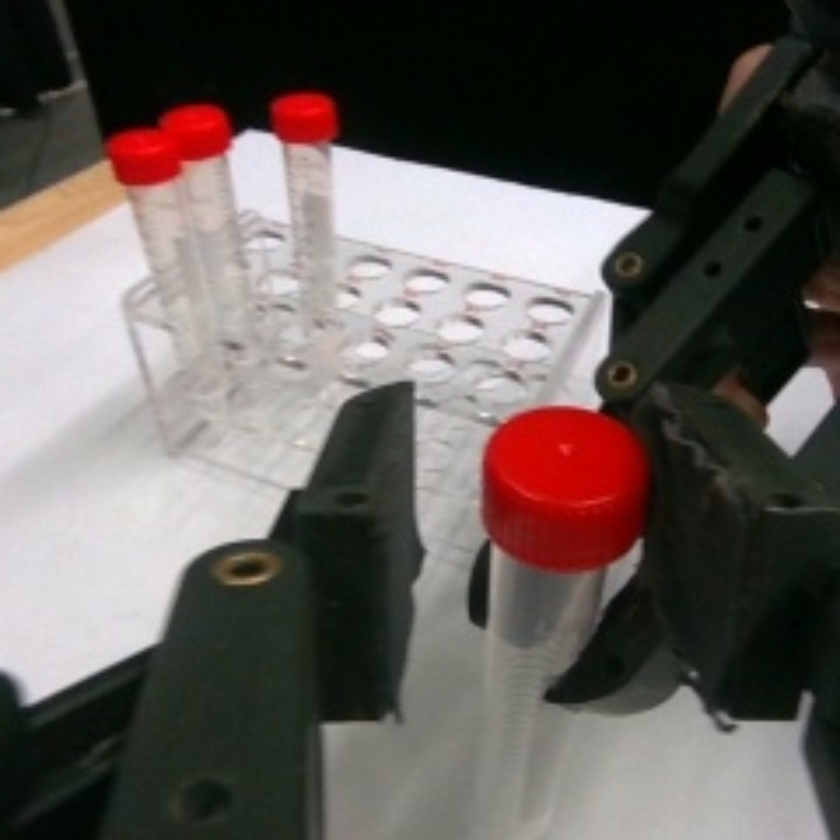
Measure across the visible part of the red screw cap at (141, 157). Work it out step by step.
True size ~ 1.9 cm
Edge pixels: (110, 157), (176, 157)
Size in the image = 176 - 110 = 66 px
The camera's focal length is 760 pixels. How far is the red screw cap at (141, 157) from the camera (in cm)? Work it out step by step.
Distance = focal length * true size / size in the image = 760 * 1.9 / 66 = 21.9 cm
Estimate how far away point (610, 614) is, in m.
0.113
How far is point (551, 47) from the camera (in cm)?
87.6
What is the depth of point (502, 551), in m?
0.096
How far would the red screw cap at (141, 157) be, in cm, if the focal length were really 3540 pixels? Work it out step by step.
Distance = focal length * true size / size in the image = 3540 * 1.9 / 66 = 101.9 cm
